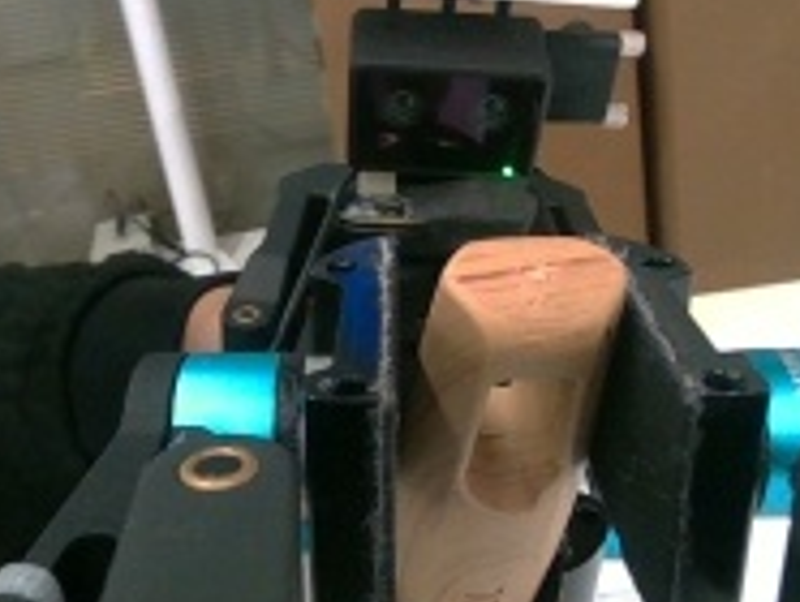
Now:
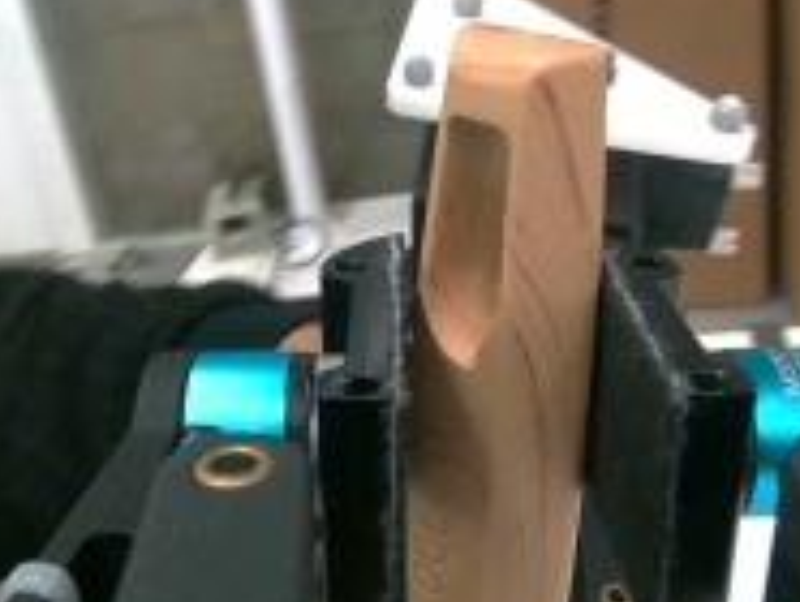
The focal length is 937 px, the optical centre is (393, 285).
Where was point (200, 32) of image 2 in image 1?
[79, 67]
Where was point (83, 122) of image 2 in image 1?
out of view
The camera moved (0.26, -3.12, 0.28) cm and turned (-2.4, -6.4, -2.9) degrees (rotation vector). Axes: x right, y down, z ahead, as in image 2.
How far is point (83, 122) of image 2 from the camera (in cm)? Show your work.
In image 1: out of view, so can't triangulate
Depth ≈ 243.9 cm
